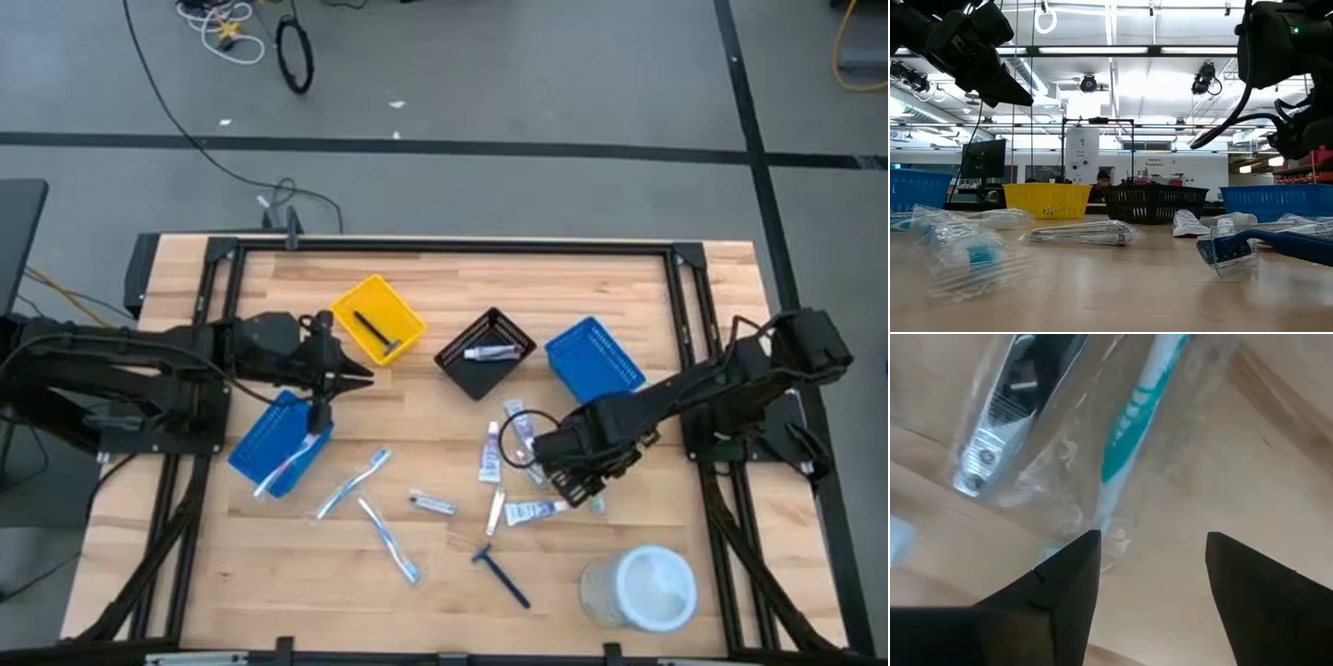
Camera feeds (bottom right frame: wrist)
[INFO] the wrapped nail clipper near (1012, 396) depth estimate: 92 mm
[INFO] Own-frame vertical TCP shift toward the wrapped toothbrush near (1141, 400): Up
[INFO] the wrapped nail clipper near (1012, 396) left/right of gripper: Left
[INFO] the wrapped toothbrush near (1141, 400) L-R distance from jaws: Left by 7 mm
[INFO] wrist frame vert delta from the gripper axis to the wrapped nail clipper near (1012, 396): Up by 47 mm
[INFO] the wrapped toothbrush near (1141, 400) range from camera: 93 mm
